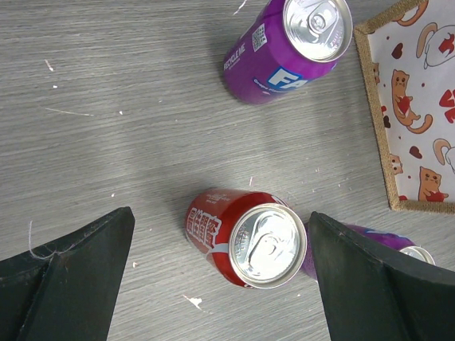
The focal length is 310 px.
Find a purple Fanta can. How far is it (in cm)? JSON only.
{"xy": [294, 43], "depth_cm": 20.2}
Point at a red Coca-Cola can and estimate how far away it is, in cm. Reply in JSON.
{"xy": [249, 233], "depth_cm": 19.0}
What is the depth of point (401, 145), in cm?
34.0
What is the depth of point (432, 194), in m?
0.325
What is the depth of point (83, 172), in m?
0.266
